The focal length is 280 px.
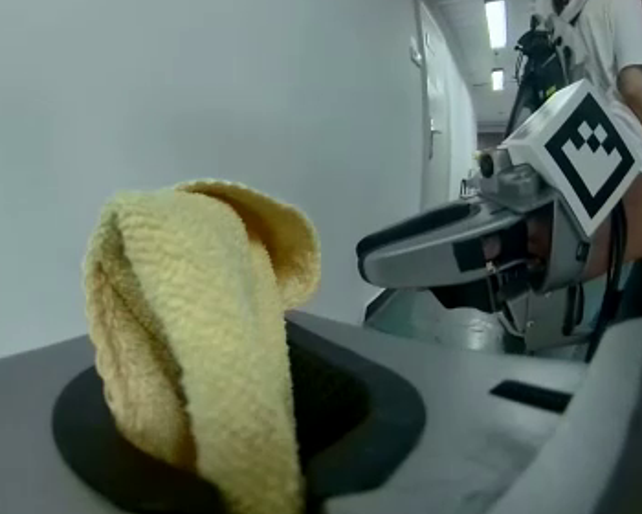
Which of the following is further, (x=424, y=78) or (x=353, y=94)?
(x=424, y=78)

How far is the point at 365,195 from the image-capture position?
121.7cm

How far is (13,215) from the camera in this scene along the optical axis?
0.25 meters

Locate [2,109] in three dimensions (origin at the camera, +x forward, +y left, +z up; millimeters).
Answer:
(185, 446, 183)

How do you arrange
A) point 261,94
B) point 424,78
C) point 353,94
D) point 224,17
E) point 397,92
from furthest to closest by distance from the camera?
point 424,78
point 397,92
point 353,94
point 261,94
point 224,17

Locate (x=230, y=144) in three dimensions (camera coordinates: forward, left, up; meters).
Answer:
(0.570, 0.200, 0.254)

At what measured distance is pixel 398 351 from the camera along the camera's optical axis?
0.284 feet

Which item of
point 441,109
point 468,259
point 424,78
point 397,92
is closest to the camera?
point 468,259

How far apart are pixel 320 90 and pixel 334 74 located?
124 mm

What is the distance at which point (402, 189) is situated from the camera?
160.3 centimetres

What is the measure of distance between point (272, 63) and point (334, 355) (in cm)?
75.5

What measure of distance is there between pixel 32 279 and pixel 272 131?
63.6cm

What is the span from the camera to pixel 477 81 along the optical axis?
13.801 ft

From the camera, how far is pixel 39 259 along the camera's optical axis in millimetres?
306

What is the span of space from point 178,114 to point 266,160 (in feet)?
0.91

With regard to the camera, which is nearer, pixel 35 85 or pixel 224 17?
pixel 35 85

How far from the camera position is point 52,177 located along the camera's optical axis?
0.29 m

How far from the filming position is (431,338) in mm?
1429

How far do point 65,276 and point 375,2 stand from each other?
5.380 ft

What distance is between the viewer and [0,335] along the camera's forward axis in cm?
27.5

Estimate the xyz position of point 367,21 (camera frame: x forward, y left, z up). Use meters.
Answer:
(1.006, -0.290, 1.030)

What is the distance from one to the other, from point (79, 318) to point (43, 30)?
1.688ft

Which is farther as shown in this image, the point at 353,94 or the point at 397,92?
the point at 397,92
